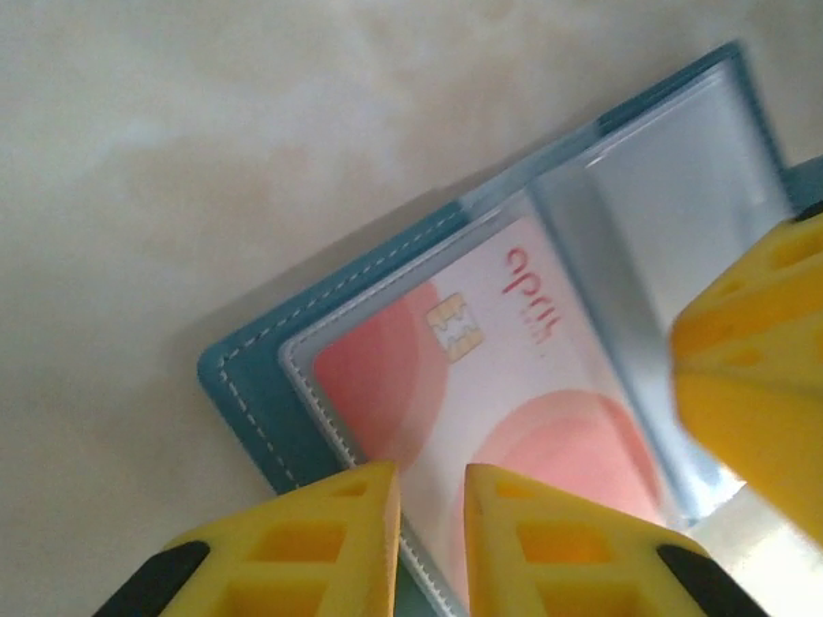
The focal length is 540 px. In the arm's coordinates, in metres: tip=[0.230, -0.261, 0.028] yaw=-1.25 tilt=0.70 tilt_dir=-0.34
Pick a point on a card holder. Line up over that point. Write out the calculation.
Card holder: pixel (653, 194)
Where the gripper would land: (416, 480)
Error right in the image ≈ 0.059 m
Error up in the image ≈ 0.060 m
Image right, in the arm's axes = (cos(yaw), sin(yaw)) = (cos(-1.25), sin(-1.25)) = (0.315, -0.949)
Image up, in the arm's axes = (-sin(yaw), cos(yaw)) = (0.949, 0.315)
Move = error right * image right + error up * image up = 0.059 * (0.315, -0.949) + 0.060 * (0.949, 0.315) = (0.076, -0.037) m
Target = tip + move = (0.230, -0.261) + (0.076, -0.037) = (0.306, -0.298) m
Length of the move = sqrt(0.076^2 + (-0.037)^2) = 0.085 m
Lined up already (within 0.02 m)? 0.085 >= 0.02, so no
